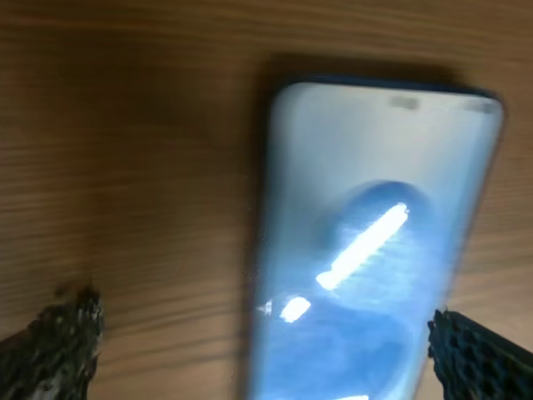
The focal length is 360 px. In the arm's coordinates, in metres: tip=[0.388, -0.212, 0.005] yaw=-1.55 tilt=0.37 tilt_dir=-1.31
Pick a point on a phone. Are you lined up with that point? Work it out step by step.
Phone: pixel (383, 145)
Going straight down, the gripper lands at: (243, 282)
Error right in the image ≈ 0.042 m
Error up in the image ≈ 0.042 m
Image right, in the arm's axes = (cos(yaw), sin(yaw)) = (cos(-1.55), sin(-1.55)) = (0.021, -1.000)
Image up, in the arm's axes = (-sin(yaw), cos(yaw)) = (1.000, 0.021)
Move = error right * image right + error up * image up = 0.042 * (0.021, -1.000) + 0.042 * (1.000, 0.021) = (0.043, -0.041) m
Target = tip + move = (0.388, -0.212) + (0.043, -0.041) = (0.431, -0.253) m
Distance to move = sqrt(0.043^2 + (-0.041)^2) = 0.059 m
Lined up (within 0.02 m)? 0.059 >= 0.02, so no
